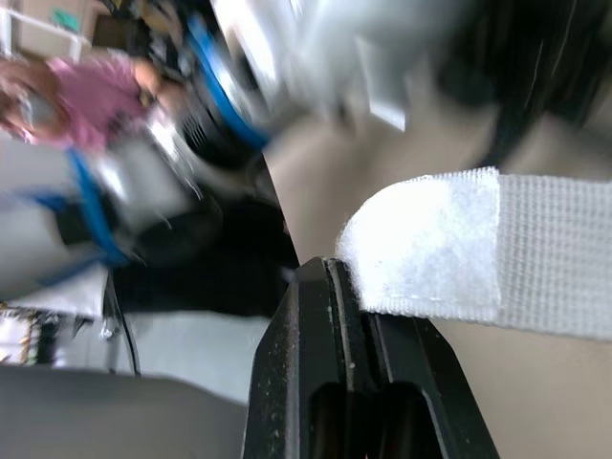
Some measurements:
Relative to the camera, the surface at (84, 228) sits at a depth of 9.4 in.
The surface at (177, 121) lies at roughly 8.6 in from the camera.
From the camera, the surface at (327, 155) is more distant than the surface at (222, 76) by 4.6 in.
The vector from the surface at (177, 121) to the surface at (222, 76) has a length of 1.7 in.
Relative to the camera, the surface at (432, 336) sits at a depth of 2.5 in.
Out of the surface at (381, 223) and the surface at (150, 129), the one further from the camera is the surface at (150, 129).
The real-world distance between the surface at (327, 155) and the surface at (84, 228) is approximately 7.3 in.
